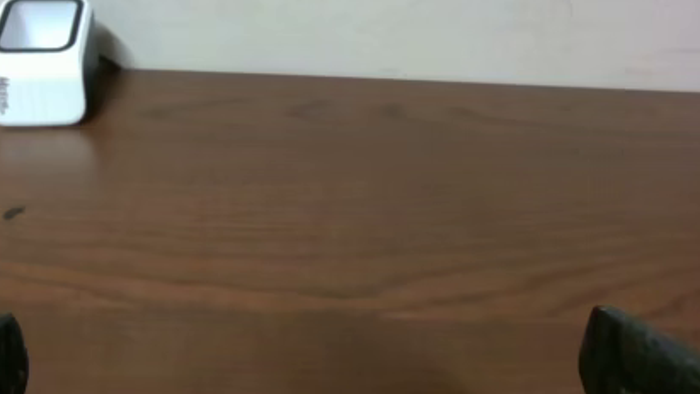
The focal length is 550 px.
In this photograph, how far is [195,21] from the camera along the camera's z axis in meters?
0.557

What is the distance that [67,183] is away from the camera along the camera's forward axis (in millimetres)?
402

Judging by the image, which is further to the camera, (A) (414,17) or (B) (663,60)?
(B) (663,60)

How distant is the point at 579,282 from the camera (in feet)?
1.213

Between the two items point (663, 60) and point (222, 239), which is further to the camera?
point (663, 60)

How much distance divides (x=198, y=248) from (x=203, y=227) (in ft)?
0.068

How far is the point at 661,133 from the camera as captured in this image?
1.832 ft

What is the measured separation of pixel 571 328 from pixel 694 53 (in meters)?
0.438

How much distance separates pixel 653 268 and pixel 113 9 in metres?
0.530

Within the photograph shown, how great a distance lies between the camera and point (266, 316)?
32.0cm

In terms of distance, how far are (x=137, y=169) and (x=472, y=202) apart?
10.35 inches

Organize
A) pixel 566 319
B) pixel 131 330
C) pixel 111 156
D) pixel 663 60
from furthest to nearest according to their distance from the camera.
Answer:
1. pixel 663 60
2. pixel 111 156
3. pixel 566 319
4. pixel 131 330

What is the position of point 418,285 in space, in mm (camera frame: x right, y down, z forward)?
(41, 54, 353)

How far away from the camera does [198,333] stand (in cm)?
30.4

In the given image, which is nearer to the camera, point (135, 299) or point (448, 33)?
point (135, 299)

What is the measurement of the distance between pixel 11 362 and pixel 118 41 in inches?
21.58

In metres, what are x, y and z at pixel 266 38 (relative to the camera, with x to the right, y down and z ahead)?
(-0.089, -0.169, 0.574)

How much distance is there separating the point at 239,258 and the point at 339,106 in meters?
0.237

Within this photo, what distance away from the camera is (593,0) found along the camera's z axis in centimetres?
57.9

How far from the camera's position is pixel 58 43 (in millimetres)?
455

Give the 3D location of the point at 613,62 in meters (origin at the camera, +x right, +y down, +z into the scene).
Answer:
(0.285, -0.147, 0.621)

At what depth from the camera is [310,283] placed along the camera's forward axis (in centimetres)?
34.4

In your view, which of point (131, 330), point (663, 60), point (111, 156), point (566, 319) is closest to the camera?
point (131, 330)
